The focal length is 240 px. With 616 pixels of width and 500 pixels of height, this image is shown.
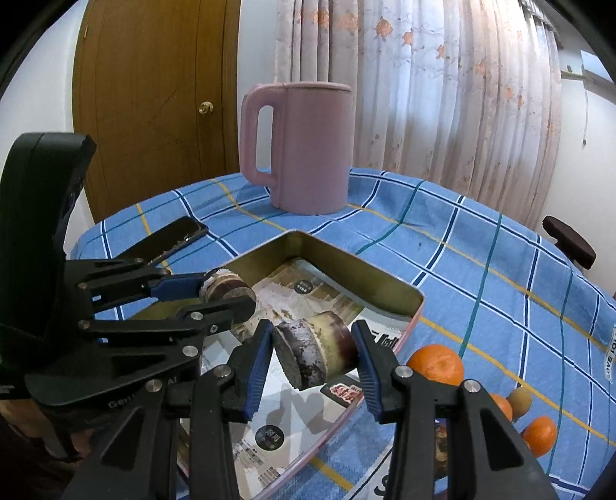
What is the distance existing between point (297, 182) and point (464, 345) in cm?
31.5

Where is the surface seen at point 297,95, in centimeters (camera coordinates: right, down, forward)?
(-1.9, -23.9, 27.1)

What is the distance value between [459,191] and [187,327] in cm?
143.5

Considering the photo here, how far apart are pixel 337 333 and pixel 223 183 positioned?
40.3cm

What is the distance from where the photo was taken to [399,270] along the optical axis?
10.45 inches

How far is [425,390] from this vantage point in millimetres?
62

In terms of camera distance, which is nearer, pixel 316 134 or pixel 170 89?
pixel 316 134

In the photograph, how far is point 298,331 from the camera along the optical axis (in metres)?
0.097

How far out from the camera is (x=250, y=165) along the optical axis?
0.326m

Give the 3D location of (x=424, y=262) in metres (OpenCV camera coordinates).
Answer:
(0.147, -0.003, 0.283)

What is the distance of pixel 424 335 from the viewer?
0.192 metres

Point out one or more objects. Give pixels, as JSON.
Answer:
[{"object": "kiwi", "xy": [520, 400]}]

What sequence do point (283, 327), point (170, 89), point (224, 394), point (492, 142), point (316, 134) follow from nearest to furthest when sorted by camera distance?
point (224, 394)
point (283, 327)
point (316, 134)
point (170, 89)
point (492, 142)

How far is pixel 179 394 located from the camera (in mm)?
63

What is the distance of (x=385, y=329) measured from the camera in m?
0.194

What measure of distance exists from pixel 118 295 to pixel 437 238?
38.0cm

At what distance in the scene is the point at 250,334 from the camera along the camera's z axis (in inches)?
7.48

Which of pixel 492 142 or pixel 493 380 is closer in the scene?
pixel 493 380
